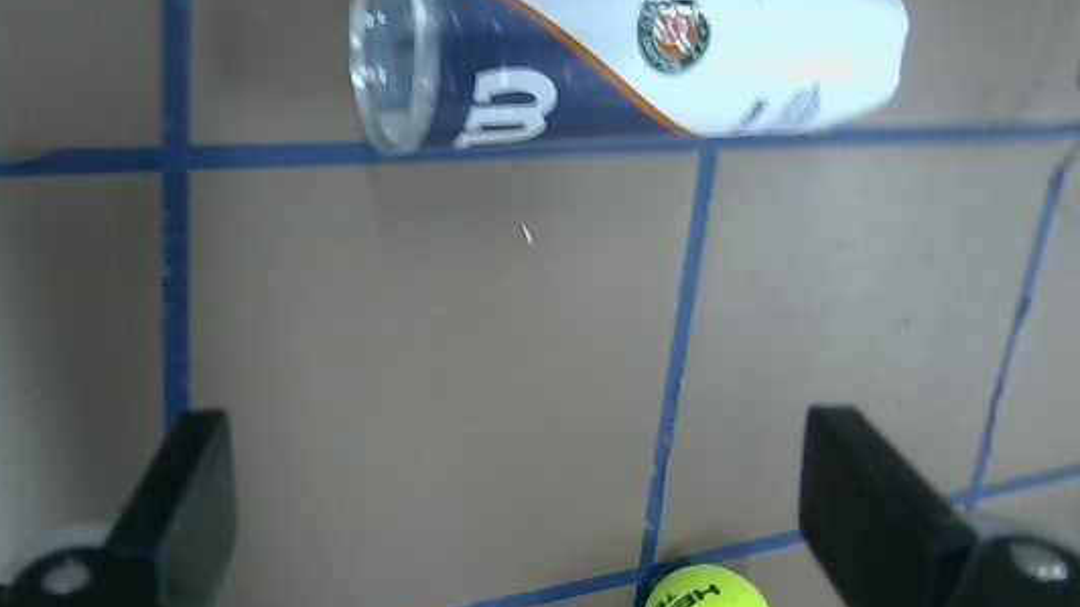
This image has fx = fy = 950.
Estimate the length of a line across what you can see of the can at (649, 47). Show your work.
Physical size ~ 21.7 cm
Endpoints: (350, 47), (902, 47)
Size in pixels = 902 - 350 = 552 px
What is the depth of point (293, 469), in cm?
40.6
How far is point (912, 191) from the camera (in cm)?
49.7
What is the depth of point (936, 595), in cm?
10.6
